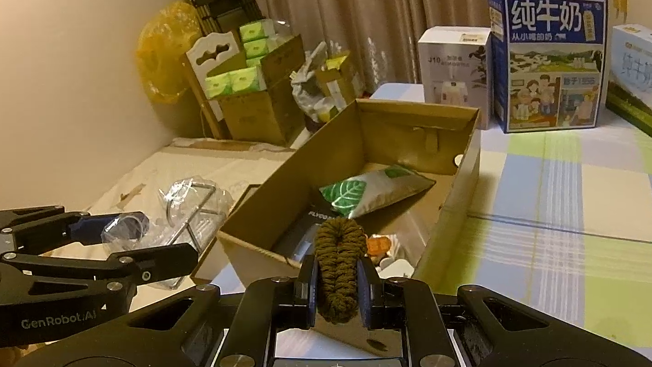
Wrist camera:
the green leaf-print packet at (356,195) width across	6 cm
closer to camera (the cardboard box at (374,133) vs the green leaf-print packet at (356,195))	The green leaf-print packet
